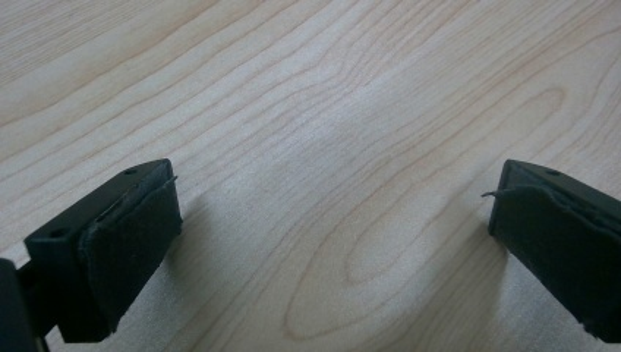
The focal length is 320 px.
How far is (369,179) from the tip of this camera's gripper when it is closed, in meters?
0.01

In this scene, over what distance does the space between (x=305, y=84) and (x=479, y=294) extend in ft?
0.29

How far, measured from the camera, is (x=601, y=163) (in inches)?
4.13

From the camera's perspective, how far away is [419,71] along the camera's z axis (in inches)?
4.68

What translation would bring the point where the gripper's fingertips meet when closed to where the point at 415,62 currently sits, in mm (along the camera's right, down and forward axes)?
(30, -45, 9)

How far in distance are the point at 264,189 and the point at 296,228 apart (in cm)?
1.6

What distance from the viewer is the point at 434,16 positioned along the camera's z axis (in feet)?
0.42

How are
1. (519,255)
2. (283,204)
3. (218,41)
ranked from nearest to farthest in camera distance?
(519,255), (283,204), (218,41)

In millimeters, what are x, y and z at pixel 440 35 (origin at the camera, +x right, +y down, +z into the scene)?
(51, -56, 125)

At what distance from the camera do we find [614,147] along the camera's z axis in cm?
10.7

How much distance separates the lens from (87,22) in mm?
127

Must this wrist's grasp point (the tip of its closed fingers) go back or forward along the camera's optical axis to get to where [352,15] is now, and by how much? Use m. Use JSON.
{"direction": "forward", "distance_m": 0.018}

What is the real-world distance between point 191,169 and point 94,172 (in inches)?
1.25

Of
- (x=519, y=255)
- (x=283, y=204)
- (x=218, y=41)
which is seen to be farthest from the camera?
(x=218, y=41)

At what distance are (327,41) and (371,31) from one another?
0.061 ft

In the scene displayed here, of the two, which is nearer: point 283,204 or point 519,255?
point 519,255

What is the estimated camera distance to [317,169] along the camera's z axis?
104 mm

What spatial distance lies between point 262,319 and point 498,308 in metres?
0.07

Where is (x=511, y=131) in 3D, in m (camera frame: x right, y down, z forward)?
(0.070, -0.016, 0.109)

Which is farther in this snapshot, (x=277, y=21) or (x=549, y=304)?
(x=277, y=21)

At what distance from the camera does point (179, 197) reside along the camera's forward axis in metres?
0.10

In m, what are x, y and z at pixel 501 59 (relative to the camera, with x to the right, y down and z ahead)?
(0.073, -0.045, 0.121)

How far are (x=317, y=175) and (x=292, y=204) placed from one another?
13mm

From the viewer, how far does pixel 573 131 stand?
0.11m

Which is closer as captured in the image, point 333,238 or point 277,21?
point 333,238

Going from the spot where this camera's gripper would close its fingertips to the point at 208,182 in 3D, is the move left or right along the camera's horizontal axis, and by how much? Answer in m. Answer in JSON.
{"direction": "left", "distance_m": 0.043}

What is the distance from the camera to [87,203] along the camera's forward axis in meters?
0.06
